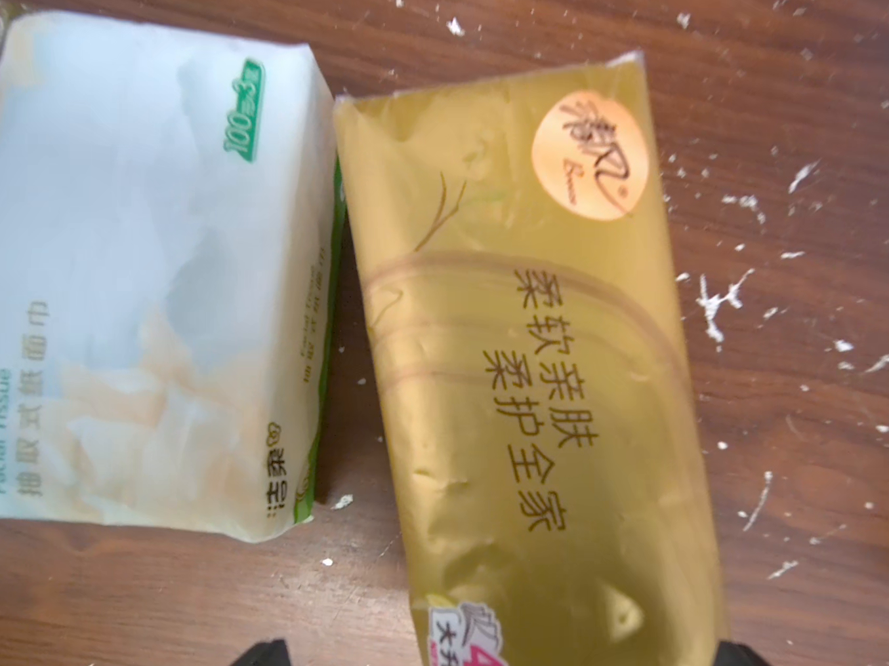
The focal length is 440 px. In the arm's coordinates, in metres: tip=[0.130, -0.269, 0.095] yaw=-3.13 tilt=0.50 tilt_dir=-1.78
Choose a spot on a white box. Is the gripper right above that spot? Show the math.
White box: pixel (139, 283)
Spot straight below the gripper: (489, 645)
Gap right in the picture ≈ -0.088 m
Gap up in the picture ≈ 0.079 m
Picture right, in the arm's axes = (cos(yaw), sin(yaw)) = (cos(-3.13), sin(-3.13)) = (-1.000, -0.012)
Picture up, in the arm's axes = (-sin(yaw), cos(yaw)) = (0.012, -1.000)
Move = gap right × picture right + gap up × picture up = -0.088 × (-1.000, -0.012) + 0.079 × (0.012, -1.000) = (0.089, -0.078) m
Target = tip + move = (0.130, -0.269) + (0.089, -0.078) = (0.219, -0.347) m
Distance to move = √(0.089² + (-0.078)²) = 0.118 m
Lined up (within 0.02 m)? 0.118 ≥ 0.02, so no
